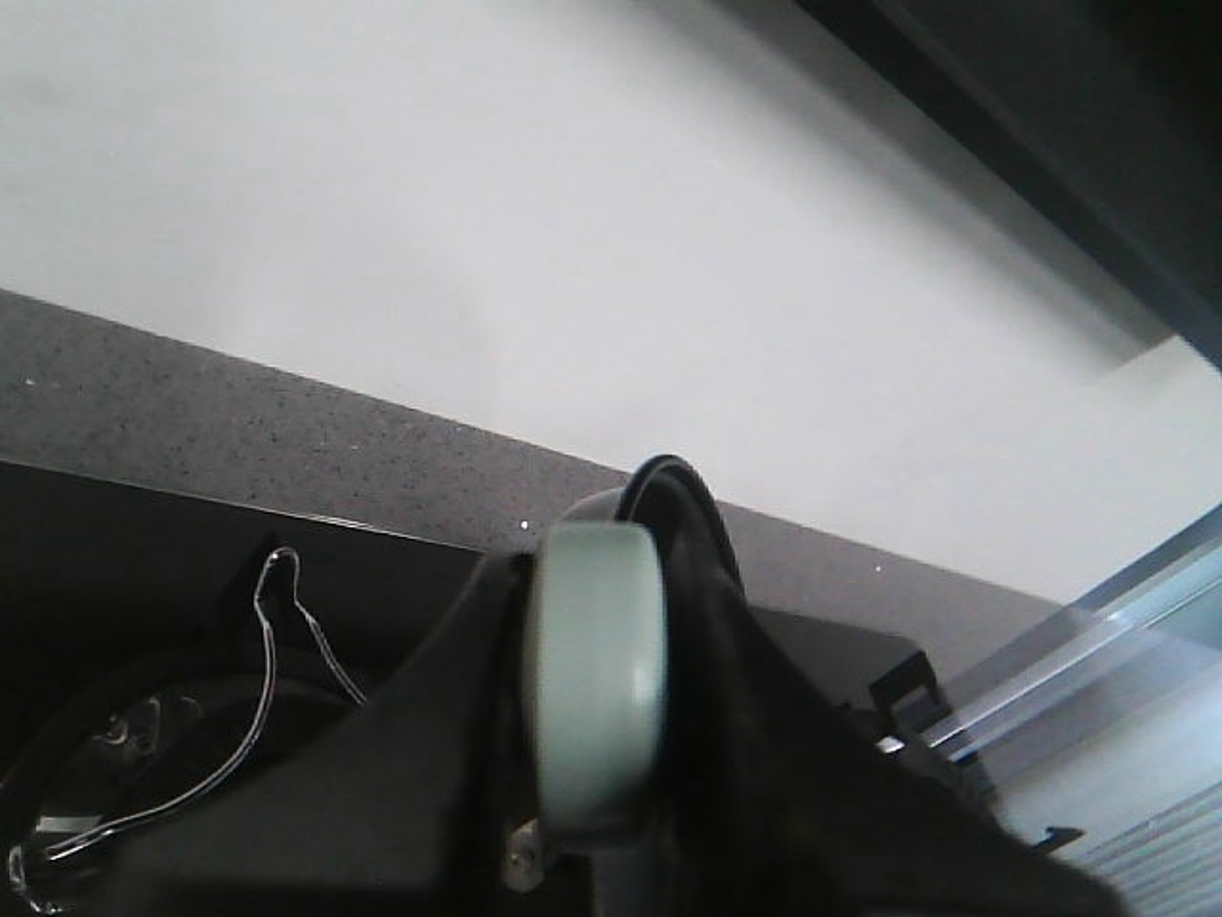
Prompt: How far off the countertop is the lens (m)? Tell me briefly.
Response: It's 0.344 m up.

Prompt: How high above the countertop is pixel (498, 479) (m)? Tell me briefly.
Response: Its height is 0.000 m.

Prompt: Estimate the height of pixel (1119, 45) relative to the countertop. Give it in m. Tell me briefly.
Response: It's 0.392 m up.

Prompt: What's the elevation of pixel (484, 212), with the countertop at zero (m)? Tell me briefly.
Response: Its height is 0.149 m.

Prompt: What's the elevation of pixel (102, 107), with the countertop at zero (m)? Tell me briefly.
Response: Its height is 0.119 m.

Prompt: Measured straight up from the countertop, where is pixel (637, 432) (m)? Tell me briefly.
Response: It's 0.045 m up.

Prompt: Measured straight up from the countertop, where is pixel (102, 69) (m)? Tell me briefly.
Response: It's 0.134 m up.

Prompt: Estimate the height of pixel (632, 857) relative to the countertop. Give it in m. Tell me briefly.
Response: It's 0.271 m up.

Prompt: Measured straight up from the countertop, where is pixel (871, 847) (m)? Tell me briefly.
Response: It's 0.308 m up.

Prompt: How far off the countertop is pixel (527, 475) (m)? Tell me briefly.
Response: Its height is 0.000 m.

